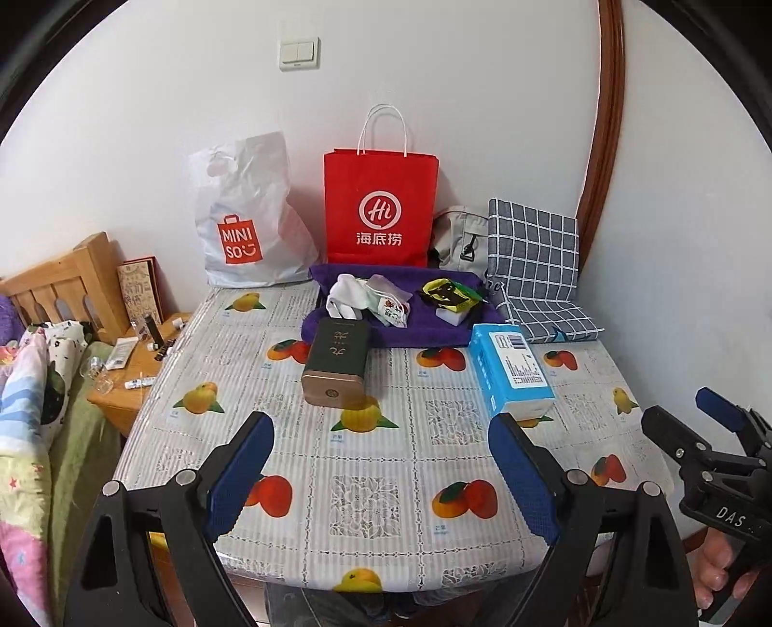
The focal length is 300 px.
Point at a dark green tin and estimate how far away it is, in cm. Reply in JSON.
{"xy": [337, 360], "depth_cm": 38.1}
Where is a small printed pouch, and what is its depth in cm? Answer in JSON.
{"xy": [392, 311], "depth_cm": 52.0}
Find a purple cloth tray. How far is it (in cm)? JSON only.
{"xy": [425, 333], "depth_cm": 47.9}
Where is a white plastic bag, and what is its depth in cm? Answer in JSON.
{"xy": [246, 217], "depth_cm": 46.5}
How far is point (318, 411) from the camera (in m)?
0.392
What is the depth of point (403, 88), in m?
0.487
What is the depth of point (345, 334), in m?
0.417
